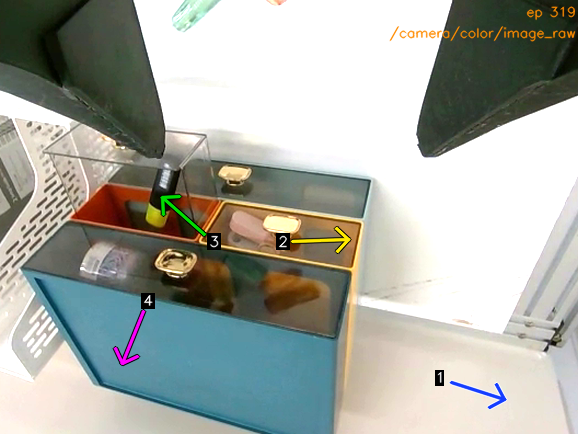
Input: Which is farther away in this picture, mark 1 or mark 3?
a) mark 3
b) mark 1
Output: b) mark 1
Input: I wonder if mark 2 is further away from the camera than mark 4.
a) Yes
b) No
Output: b) No
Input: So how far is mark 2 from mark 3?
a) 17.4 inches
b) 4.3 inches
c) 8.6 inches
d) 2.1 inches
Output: c) 8.6 inches
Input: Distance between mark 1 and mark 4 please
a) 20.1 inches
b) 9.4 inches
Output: a) 20.1 inches
